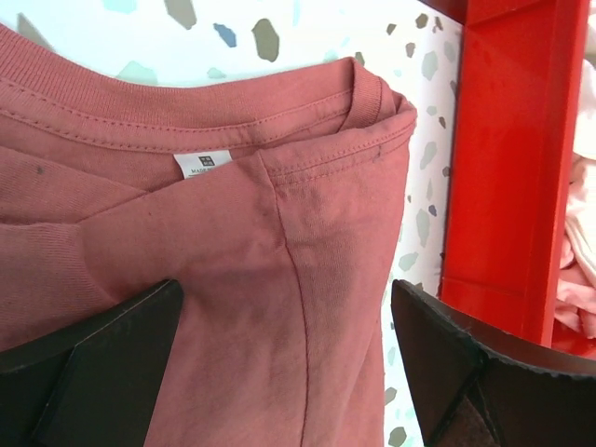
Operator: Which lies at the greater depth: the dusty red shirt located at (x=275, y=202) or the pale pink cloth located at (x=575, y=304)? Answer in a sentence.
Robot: The pale pink cloth is further away.
